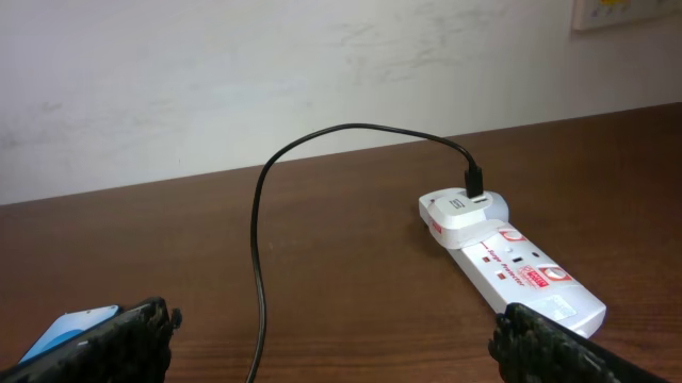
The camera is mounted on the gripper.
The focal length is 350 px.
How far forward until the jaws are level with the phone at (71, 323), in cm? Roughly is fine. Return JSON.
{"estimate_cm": 19}
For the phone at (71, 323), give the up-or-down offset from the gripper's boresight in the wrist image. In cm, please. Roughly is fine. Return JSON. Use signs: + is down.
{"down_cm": 20}
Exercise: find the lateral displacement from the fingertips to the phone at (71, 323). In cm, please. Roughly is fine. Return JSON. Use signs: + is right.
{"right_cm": -27}
